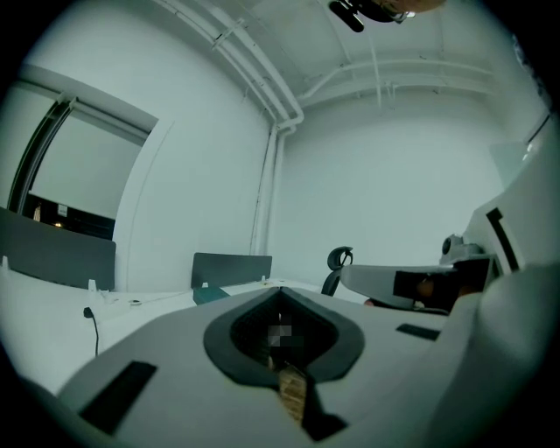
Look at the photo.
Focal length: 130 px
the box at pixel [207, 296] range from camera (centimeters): 56
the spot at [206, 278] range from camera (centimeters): 77
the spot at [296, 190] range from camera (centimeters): 153
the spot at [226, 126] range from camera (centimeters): 100
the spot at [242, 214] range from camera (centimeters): 121
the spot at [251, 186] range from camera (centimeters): 130
